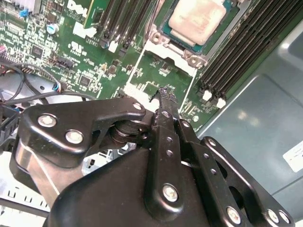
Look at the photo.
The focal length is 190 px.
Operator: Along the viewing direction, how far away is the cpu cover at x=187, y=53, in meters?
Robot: 0.199
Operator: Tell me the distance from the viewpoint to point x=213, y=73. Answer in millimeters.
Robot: 212
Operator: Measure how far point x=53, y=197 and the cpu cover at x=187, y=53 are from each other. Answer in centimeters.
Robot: 18.0
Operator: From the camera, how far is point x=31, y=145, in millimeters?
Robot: 65
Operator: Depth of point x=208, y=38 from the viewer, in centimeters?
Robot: 18.5
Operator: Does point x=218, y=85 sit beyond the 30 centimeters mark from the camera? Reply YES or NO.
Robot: NO
